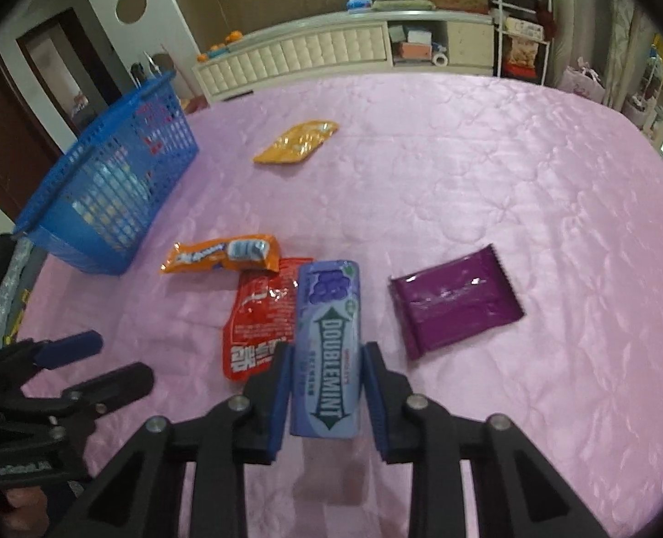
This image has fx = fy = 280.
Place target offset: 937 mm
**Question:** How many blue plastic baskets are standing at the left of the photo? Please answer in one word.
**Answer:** One

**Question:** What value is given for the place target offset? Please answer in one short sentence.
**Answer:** The place target offset is 937 mm.

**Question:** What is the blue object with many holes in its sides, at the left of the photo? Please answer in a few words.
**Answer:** A plastic basket.

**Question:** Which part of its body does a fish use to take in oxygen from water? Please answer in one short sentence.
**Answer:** A fish uses its gills to take in oxygen from water.

**Question:** How far into the scene is the red packet at pixel (260, 314), counting from the camera?
**Answer:** about 6.9 inches

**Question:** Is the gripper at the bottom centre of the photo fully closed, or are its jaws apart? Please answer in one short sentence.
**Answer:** The jaws of the gripper are apart, with a pack between them.

